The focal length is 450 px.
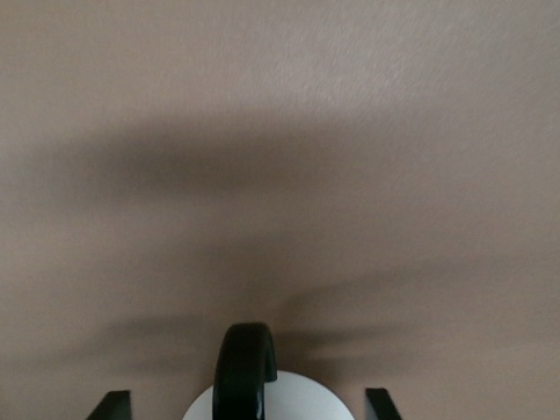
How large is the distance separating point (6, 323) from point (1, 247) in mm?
37

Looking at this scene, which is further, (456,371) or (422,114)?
(456,371)

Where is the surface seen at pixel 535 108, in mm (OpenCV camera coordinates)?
(103, -41, 184)

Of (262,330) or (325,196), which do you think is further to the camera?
(325,196)

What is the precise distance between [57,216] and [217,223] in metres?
0.071

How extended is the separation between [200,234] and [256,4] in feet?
0.316

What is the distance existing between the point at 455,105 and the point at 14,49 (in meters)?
0.180

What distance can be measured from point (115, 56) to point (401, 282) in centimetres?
15.4

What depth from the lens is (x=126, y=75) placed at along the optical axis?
18.6 centimetres

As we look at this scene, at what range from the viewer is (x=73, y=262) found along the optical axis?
201 millimetres

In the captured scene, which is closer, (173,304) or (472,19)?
(472,19)

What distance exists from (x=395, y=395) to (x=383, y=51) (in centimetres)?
15.4

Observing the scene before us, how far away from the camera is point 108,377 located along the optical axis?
211 millimetres

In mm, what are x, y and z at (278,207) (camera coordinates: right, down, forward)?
(-1, -1, 194)

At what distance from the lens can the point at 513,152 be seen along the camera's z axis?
187 millimetres

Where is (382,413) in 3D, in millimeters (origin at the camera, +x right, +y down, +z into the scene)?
(30, 60, 128)

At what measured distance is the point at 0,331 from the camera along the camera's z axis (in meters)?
0.208

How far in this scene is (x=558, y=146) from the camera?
186 millimetres

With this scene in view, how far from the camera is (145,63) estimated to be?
0.605 feet

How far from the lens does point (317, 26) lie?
0.591 feet

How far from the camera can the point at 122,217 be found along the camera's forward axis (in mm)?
197
